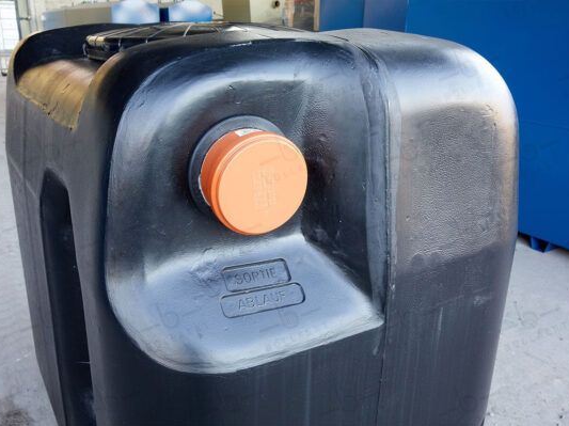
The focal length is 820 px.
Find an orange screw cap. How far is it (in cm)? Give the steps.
Pixel: (253, 180)
Edge pixels: (203, 162), (303, 198)
Span in pixels = √((303 - 203)² + (198 - 162)²) = 106 px
Physical span ≈ 12.5 cm
Depth = focal length × physical span / span in pixels = 820 × 12.5 / 106 = 96.7 cm
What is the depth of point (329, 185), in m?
1.06
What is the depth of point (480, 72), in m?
1.09
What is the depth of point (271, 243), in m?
1.08
